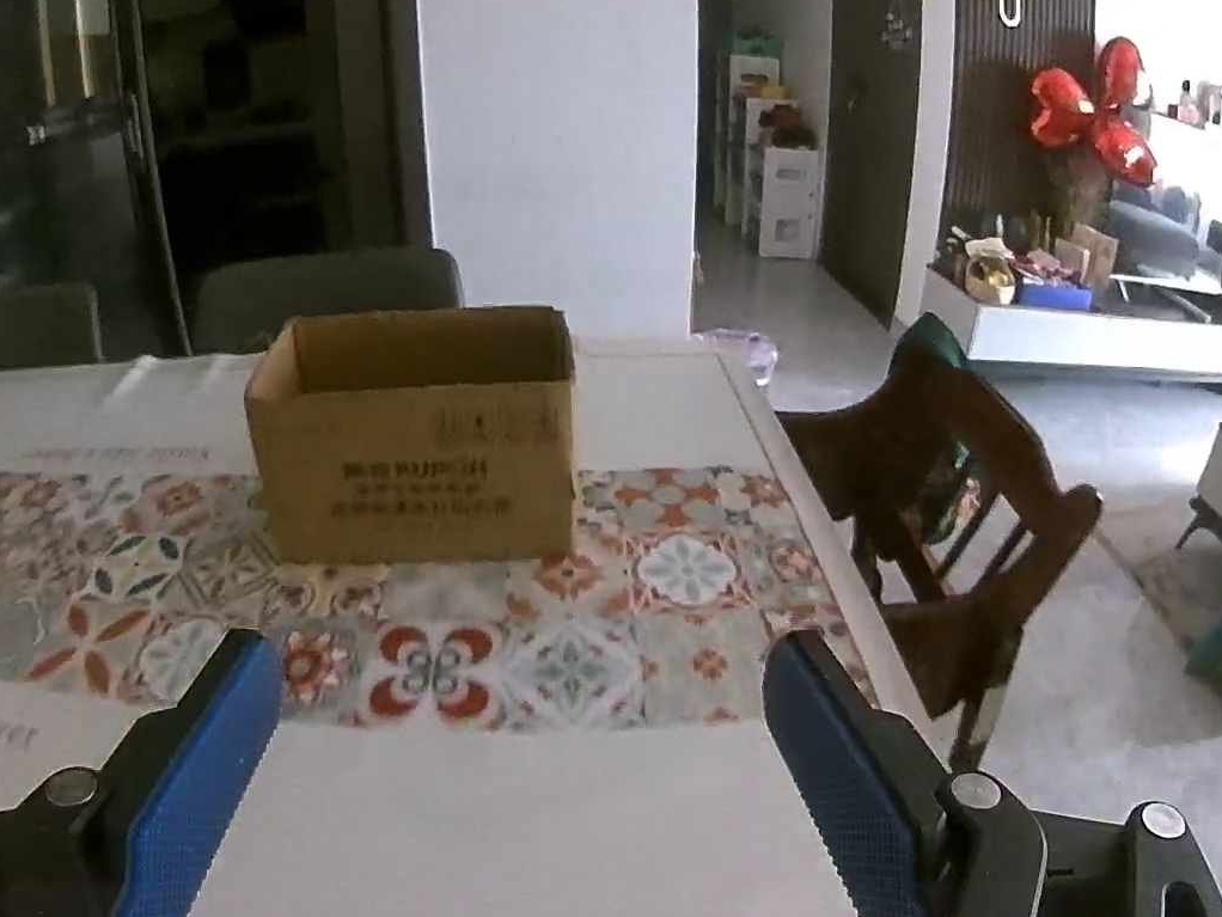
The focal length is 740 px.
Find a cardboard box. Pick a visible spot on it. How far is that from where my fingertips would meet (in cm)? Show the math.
Where the fingertips would meet: pixel (529, 635), depth ≈ 12.9 cm
Cardboard box: pixel (402, 432), depth ≈ 49.6 cm
Ahead = object depth − fingertip depth = 49.6 − 12.9 = 36.7 cm
Right of the fingertips ≈ -8.3 cm
Down from the fingertips ≈ -3.7 cm
Straight-line distance = √(ahead² + right² + down²) = √(36.7² + (-8.3)² + (-3.7)²) = 37.8 cm
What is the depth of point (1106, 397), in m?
2.240
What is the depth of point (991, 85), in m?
2.000
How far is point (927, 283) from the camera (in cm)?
235.1
